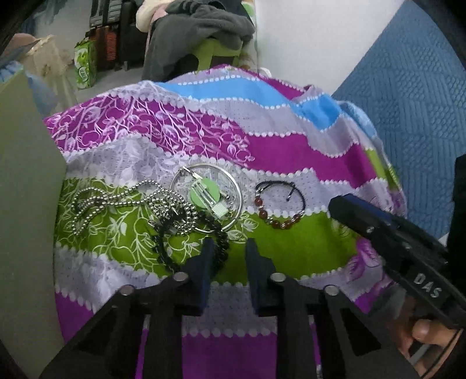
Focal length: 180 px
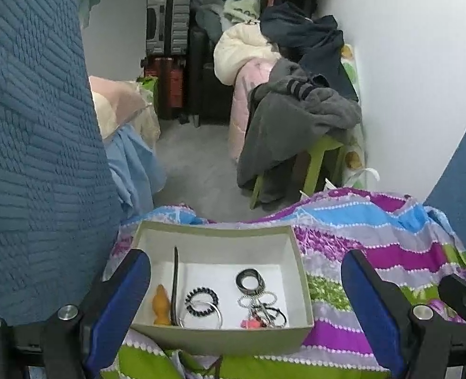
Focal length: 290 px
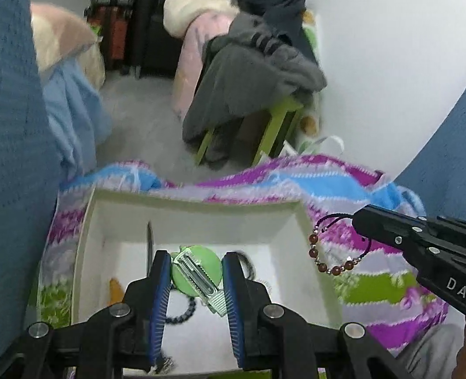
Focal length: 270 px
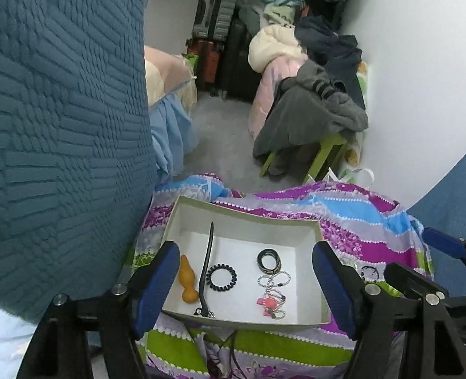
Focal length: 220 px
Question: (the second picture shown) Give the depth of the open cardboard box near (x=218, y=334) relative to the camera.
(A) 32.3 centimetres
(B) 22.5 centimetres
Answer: A

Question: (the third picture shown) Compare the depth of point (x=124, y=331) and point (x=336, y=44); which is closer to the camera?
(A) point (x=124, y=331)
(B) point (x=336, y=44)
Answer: A

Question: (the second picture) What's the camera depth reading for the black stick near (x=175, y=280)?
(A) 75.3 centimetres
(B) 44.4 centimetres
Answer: B

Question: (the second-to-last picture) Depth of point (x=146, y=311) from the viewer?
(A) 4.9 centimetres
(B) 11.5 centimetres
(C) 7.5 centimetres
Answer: C

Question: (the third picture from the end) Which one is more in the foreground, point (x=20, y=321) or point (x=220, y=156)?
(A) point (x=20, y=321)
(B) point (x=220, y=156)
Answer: A

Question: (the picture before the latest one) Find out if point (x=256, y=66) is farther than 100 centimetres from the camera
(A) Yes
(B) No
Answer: B

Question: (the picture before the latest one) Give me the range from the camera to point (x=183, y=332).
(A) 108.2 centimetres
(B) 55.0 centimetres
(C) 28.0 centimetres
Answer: C

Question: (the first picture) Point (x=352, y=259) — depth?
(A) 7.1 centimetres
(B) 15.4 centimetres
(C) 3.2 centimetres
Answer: B

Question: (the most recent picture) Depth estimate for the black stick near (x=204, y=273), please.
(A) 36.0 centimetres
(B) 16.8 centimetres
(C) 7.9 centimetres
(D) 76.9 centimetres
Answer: A

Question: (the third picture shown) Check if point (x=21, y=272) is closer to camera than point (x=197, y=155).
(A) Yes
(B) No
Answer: A

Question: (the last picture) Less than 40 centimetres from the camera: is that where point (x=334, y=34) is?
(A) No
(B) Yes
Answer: A

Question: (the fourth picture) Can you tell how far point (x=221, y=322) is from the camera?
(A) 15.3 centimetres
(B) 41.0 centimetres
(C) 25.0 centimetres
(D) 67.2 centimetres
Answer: C

